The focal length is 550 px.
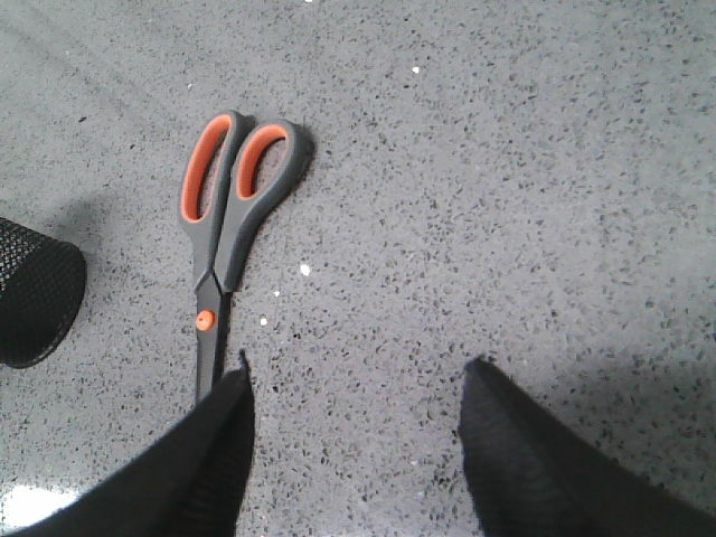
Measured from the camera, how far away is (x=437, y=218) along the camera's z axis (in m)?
0.23

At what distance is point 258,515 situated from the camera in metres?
0.22

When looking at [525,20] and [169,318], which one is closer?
[525,20]

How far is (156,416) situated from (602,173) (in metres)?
0.23

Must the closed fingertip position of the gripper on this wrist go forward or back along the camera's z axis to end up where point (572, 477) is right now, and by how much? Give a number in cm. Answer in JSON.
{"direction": "back", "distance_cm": 4.5}

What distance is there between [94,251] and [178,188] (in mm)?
69

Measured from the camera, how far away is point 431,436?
20.1 centimetres

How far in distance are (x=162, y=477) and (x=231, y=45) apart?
32.9cm

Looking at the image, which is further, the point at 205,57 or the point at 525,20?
the point at 205,57

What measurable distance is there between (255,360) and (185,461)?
0.18 m

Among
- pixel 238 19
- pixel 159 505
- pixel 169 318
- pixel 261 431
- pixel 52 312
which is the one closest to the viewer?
pixel 159 505

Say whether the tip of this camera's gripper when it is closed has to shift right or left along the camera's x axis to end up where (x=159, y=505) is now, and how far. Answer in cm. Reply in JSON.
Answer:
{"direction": "left", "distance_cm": 2.6}

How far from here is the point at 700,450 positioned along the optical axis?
0.16m

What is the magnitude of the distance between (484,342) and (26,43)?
1.710 ft

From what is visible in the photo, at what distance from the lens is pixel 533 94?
0.767ft

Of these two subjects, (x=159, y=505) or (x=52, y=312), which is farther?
(x=52, y=312)

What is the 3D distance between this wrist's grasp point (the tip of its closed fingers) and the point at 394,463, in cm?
9.9

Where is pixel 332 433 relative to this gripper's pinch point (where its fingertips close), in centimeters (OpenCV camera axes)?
(-1.2, 3.9, 10.3)

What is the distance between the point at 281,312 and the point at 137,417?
0.305 ft

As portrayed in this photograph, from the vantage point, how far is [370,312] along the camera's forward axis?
232 mm

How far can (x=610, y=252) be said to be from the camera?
195mm

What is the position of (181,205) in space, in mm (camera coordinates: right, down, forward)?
(-98, -28, 300)

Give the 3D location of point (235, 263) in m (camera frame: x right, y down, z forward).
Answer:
(-0.063, 0.003, 0.271)

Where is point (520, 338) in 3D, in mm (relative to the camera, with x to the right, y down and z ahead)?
(57, 30, 199)

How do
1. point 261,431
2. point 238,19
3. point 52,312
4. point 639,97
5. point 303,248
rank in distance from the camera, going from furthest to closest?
point 238,19 > point 52,312 > point 303,248 > point 261,431 > point 639,97

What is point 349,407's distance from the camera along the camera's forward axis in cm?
22.1

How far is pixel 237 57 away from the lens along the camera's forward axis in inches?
13.58
